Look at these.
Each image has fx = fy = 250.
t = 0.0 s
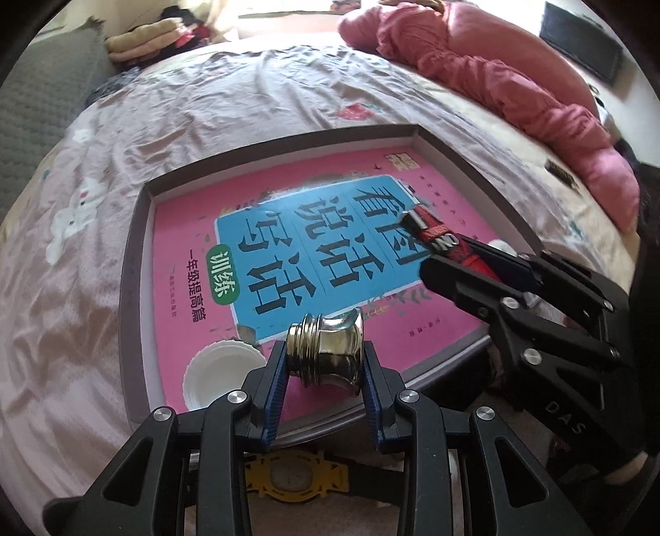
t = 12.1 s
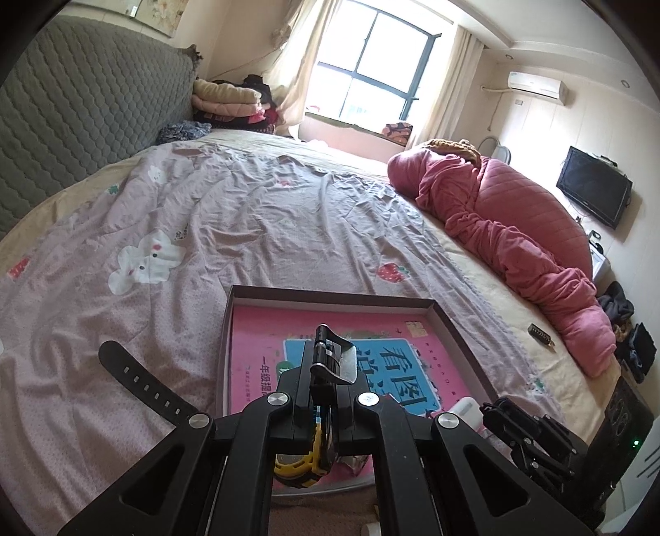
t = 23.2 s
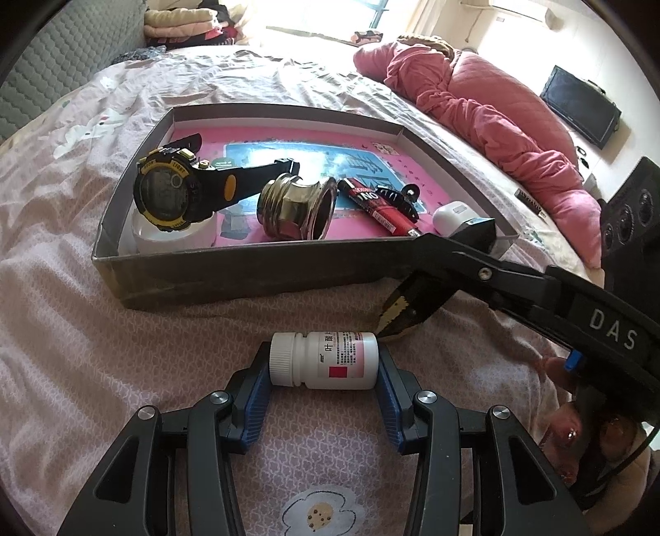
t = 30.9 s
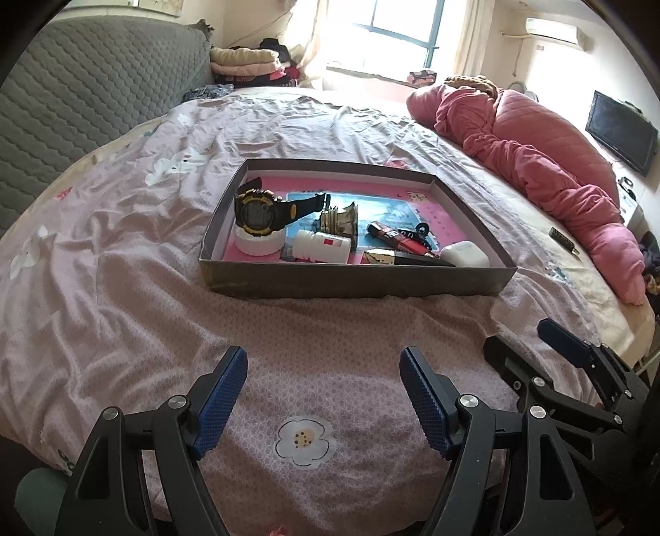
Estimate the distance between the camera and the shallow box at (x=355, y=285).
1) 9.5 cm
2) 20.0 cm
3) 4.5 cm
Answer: 2)
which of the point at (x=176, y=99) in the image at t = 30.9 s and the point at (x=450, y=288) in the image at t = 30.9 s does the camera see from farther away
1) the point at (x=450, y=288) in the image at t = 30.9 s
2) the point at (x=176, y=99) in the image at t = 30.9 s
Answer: 2)
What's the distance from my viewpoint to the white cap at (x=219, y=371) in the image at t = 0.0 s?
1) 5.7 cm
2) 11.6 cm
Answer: 2)
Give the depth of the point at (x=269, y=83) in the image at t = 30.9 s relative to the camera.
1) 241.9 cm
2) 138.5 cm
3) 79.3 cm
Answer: 2)
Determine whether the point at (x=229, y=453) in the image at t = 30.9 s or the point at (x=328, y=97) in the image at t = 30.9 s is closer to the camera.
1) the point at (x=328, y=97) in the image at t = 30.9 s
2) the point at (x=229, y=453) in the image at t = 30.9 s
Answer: 2)
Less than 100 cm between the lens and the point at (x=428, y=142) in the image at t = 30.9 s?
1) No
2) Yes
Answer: 2)
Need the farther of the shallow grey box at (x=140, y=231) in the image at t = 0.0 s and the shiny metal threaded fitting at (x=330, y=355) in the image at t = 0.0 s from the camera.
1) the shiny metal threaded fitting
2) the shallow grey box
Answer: 2)
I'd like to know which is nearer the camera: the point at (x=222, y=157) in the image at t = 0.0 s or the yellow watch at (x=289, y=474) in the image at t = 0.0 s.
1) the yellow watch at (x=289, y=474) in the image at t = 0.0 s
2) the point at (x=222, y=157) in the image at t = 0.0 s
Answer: 1)
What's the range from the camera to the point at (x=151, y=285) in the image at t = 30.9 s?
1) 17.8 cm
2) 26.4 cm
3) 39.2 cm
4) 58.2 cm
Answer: 1)
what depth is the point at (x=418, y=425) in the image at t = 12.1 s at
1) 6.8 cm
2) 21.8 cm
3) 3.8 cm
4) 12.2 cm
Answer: 1)
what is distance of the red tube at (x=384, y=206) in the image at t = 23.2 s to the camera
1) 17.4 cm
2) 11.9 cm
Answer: 1)
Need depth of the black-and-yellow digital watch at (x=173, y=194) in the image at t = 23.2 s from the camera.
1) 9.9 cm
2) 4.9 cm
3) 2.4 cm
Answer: 1)
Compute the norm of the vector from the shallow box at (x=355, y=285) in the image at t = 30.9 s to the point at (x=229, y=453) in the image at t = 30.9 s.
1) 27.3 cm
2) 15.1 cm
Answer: 2)
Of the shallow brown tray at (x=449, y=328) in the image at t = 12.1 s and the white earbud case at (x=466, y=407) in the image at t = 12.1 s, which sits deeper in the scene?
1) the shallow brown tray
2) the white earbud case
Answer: 1)
